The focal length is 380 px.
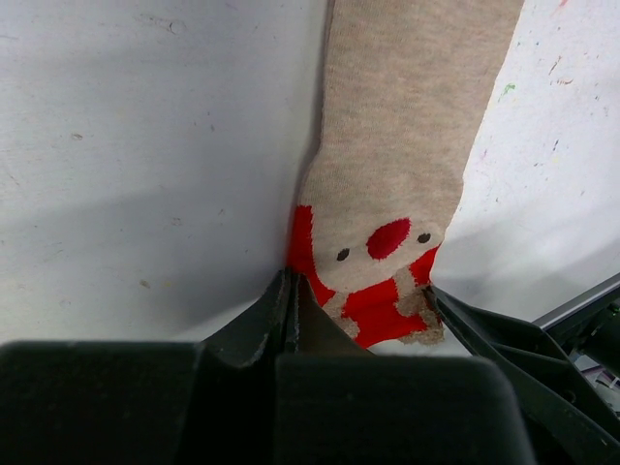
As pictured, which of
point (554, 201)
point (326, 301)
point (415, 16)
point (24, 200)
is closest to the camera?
point (24, 200)

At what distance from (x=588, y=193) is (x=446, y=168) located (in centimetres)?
17.7

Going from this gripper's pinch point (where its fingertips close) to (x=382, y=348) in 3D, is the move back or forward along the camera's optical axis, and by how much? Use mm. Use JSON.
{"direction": "forward", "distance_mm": 75}

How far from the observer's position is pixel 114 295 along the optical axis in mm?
122

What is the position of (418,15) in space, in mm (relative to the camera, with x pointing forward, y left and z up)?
(120, -35, 70)

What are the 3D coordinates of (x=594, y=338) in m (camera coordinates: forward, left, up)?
(0.414, -0.316, -0.115)

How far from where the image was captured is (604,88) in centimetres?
20.8

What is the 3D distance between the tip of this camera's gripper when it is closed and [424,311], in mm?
80

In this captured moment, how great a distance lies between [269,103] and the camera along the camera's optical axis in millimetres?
115

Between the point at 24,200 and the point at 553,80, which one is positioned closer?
the point at 24,200

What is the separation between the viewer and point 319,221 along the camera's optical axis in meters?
0.143

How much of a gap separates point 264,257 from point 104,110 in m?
0.073

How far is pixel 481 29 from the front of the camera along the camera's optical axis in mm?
136

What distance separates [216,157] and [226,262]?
0.040 metres

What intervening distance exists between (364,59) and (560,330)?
380 millimetres

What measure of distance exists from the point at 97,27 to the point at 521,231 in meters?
0.250

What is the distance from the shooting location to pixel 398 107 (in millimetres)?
134

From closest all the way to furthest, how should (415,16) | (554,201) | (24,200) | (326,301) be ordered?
(24,200)
(415,16)
(326,301)
(554,201)

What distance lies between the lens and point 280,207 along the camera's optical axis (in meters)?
0.137

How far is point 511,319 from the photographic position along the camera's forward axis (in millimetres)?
202

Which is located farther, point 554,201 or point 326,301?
point 554,201

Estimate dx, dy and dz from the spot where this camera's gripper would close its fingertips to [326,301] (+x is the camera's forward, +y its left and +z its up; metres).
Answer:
(0.016, -0.014, -0.011)

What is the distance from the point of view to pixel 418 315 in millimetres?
191

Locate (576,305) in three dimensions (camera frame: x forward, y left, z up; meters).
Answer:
(0.382, -0.273, -0.072)

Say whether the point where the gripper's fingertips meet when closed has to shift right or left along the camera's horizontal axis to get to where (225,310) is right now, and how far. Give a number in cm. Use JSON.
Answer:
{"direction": "left", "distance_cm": 2.7}

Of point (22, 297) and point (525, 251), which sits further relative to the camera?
point (525, 251)

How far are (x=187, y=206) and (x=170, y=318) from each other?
45mm
